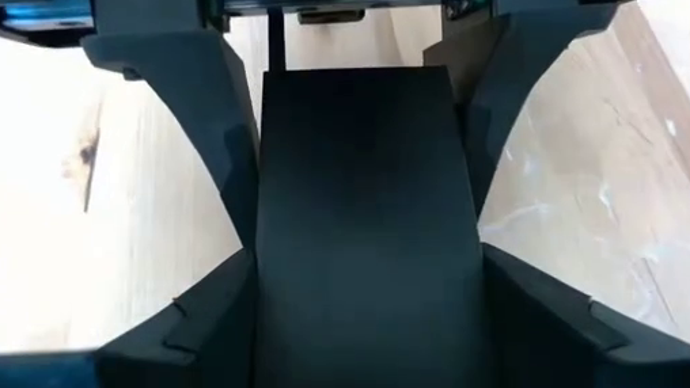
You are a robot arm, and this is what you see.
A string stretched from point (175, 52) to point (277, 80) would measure 0.03m.
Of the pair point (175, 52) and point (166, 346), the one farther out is point (175, 52).
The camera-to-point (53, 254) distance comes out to 0.16m.
